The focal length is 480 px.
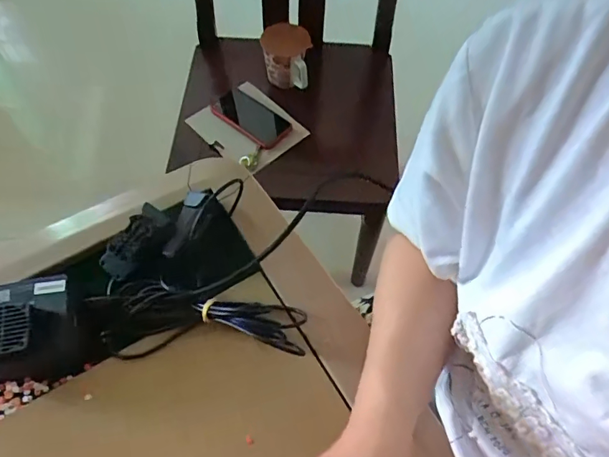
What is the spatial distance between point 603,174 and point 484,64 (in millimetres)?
82

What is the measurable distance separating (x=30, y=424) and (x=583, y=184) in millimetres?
441

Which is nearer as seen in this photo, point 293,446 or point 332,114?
point 293,446

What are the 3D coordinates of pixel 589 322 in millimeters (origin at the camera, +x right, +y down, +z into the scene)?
(150, 49, 253)

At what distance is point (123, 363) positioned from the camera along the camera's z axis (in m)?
0.420

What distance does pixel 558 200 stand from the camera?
24.8cm

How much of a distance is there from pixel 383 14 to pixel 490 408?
0.907m

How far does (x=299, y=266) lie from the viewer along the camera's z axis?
46.2 centimetres

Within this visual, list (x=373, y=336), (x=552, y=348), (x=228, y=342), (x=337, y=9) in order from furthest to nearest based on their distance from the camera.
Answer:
(x=337, y=9), (x=228, y=342), (x=373, y=336), (x=552, y=348)

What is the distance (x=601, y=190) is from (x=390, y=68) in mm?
951

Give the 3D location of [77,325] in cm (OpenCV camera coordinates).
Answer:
(-19.7, 8.4, 41.6)

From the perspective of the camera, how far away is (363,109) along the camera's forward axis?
1.117 metres

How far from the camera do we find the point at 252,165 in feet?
2.990

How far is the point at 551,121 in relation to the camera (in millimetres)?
238

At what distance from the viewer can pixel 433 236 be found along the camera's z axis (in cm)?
33.9

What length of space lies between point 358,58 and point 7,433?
3.397ft

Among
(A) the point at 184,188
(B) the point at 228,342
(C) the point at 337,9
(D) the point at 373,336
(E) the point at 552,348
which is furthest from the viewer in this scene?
(C) the point at 337,9

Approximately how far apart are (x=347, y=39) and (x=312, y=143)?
0.301 meters

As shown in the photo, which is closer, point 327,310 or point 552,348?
point 552,348

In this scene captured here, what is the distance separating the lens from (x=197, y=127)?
94.1cm

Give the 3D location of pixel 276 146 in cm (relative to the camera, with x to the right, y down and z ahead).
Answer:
(-5.4, -16.2, 94.2)

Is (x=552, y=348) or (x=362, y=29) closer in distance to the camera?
(x=552, y=348)

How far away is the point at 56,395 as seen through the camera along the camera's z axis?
1.344 feet
